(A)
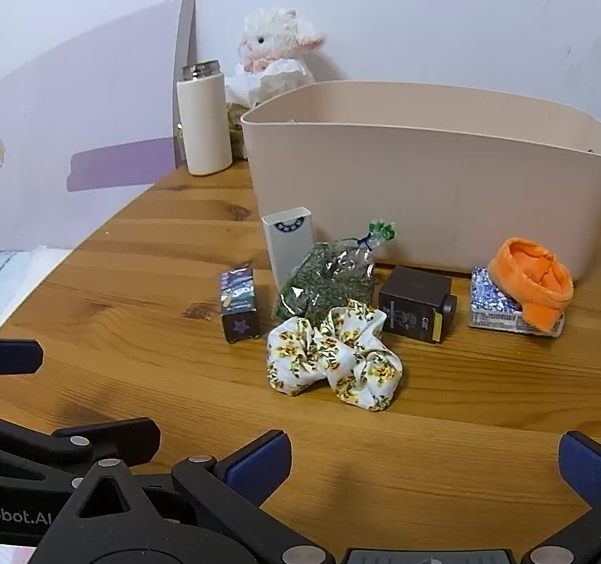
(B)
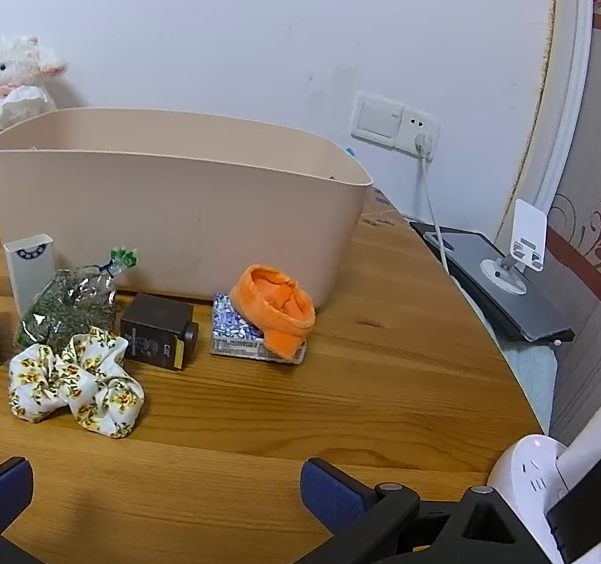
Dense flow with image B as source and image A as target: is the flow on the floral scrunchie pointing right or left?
right
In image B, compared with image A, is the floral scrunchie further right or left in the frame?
left
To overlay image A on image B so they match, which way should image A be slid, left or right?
left
